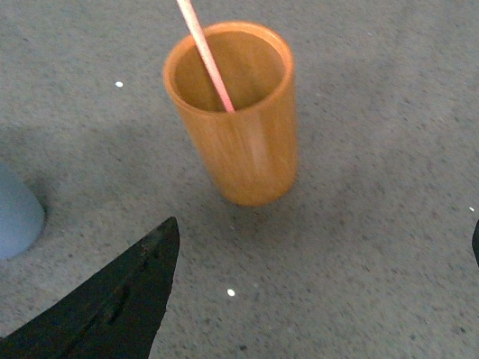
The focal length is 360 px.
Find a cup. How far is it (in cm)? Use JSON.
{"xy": [247, 144], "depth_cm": 21.6}
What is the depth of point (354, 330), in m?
0.253
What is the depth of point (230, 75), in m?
0.258
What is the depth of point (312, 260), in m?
0.279
